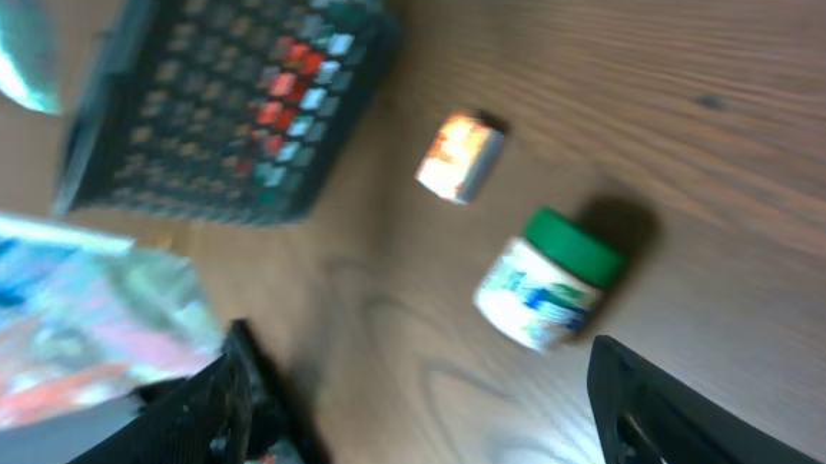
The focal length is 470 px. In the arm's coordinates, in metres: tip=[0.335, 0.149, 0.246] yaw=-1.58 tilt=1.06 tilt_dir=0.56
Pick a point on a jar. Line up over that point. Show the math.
Jar: at (553, 272)
Where the gripper would land: (720, 402)
Offset right in the picture ≈ -0.063 m
Offset up in the picture ≈ 0.075 m
Picture right, in the arm's axes = (cos(yaw), sin(yaw)) = (cos(-1.58), sin(-1.58)) = (-0.009, -1.000)
Picture up, in the arm's axes = (-sin(yaw), cos(yaw)) = (1.000, -0.009)
Move = offset right * picture right + offset up * picture up = -0.063 * (-0.009, -1.000) + 0.075 * (1.000, -0.009) = (0.076, 0.062) m
New position = tip + move = (0.335, 0.149) + (0.076, 0.062) = (0.411, 0.211) m
Distance to move = sqrt(0.076^2 + 0.062^2) = 0.098 m
Already lined up (within 0.02 m)? 0.098 >= 0.02, so no
